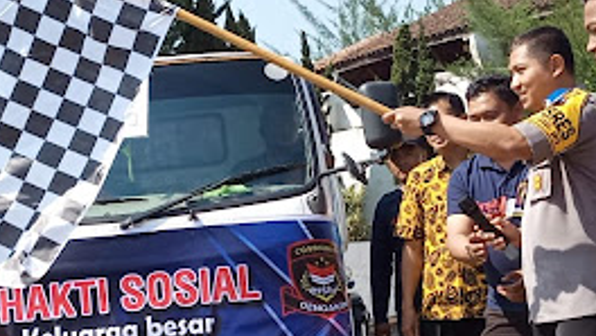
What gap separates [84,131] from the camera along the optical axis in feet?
16.5

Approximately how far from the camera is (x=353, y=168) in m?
5.41

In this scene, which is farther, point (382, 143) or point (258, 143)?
point (258, 143)

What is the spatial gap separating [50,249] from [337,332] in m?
1.31

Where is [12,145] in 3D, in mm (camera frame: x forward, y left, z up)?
(5004, 1228, 97)

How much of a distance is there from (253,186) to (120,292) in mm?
871

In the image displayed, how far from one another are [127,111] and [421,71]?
1484 centimetres

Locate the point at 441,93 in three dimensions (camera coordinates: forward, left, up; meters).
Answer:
(6.48, -0.79, 0.41)

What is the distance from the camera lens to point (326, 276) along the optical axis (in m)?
5.30

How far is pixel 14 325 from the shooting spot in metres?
5.23

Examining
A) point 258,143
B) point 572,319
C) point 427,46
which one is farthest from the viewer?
point 427,46

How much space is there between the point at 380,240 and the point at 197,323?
75.0 inches

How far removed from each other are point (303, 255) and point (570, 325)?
1.58 meters

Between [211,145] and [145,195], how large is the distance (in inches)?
16.6

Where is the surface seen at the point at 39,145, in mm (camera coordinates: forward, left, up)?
(5008, 1111, 97)

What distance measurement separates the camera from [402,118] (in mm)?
4105

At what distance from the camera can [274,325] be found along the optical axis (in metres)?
5.22

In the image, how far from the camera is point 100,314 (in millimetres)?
5226

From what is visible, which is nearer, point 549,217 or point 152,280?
point 549,217

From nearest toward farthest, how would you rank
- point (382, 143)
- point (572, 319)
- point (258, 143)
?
point (572, 319) → point (382, 143) → point (258, 143)

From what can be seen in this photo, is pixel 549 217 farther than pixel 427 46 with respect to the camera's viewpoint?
No

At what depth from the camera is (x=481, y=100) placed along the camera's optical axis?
510cm

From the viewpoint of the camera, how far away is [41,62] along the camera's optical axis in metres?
5.03
